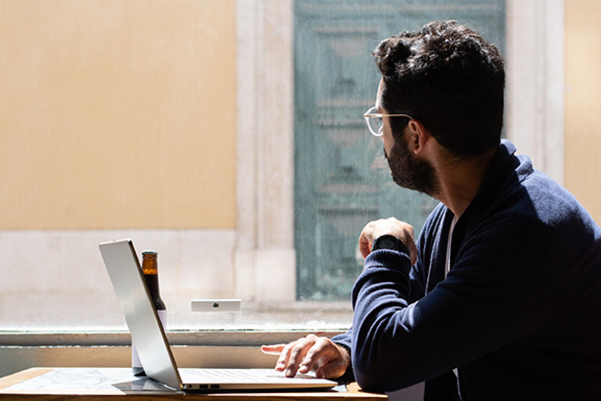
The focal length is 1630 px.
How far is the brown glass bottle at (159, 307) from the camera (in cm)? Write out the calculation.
Endpoints: (156, 251), (143, 376)
Real span ≈ 19.8 cm
Apparent span = √((156 - 143)² + (376 - 251)²) = 126 px
Distance = focal length · real span / apparent span = 1630 · 19.8 / 126 = 256.1 cm
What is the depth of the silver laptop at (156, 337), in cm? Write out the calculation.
Endpoints: (105, 242), (318, 390)
Real span ≈ 37.4 cm
Apparent span = √((318 - 105)² + (390 - 242)²) = 259 px
Distance = focal length · real span / apparent span = 1630 · 37.4 / 259 = 235.4 cm
